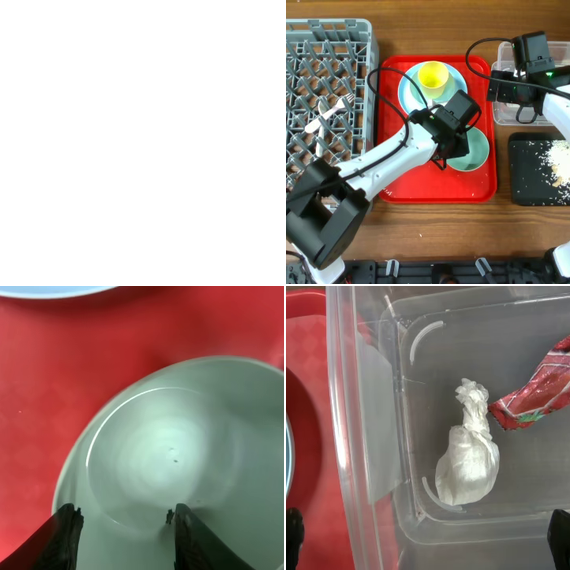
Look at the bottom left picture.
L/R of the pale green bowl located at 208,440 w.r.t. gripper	Right.
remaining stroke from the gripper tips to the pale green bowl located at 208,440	5.1 centimeters.
